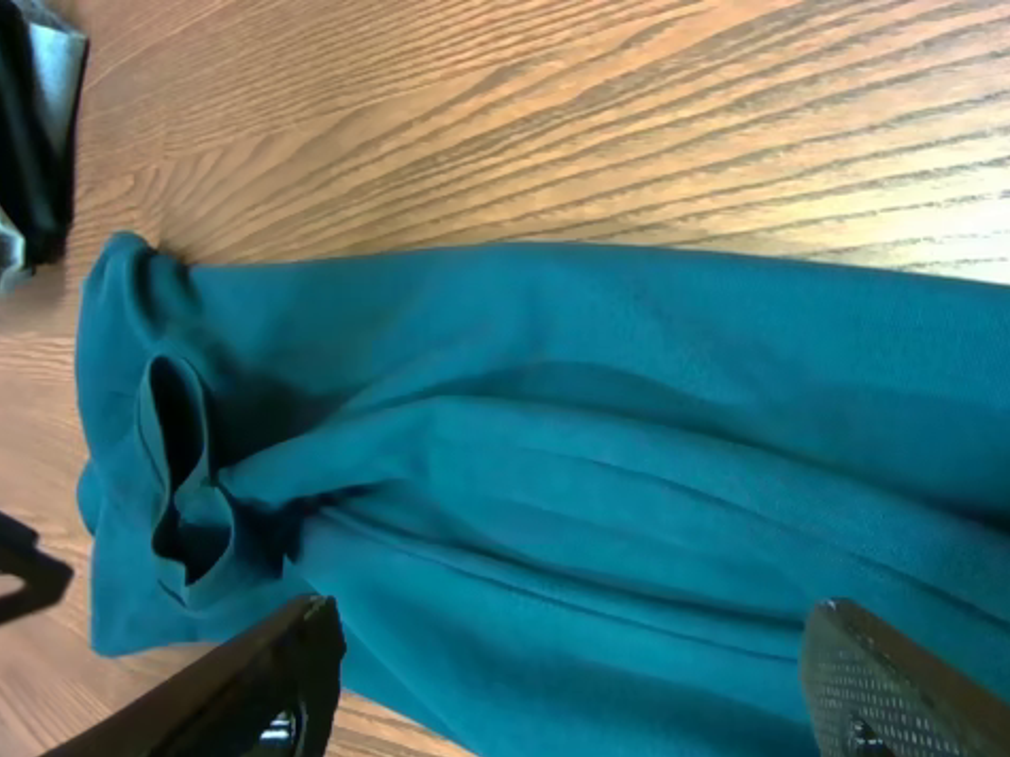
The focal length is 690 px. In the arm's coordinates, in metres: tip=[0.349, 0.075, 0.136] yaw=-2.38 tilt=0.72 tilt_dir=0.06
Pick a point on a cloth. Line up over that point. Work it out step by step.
Cloth: pixel (583, 449)
Going straight down, the gripper lands at: (816, 505)
Gap right in the picture ≈ -0.083 m
Gap up in the picture ≈ 0.011 m
Picture right, in the arm's axes = (cos(yaw), sin(yaw)) = (cos(-2.38), sin(-2.38)) = (-0.724, -0.690)
Picture up, in the arm's axes = (-sin(yaw), cos(yaw)) = (0.690, -0.724)
Move = gap right × picture right + gap up × picture up = -0.083 × (-0.724, -0.690) + 0.011 × (0.690, -0.724) = (0.068, 0.049) m
Goal = tip + move = (0.349, 0.075) + (0.068, 0.049) = (0.417, 0.124) m
Distance to move = √(0.068² + 0.049²) = 0.084 m
Lined up already (within 0.02 m)? 0.084 ≥ 0.02, so no
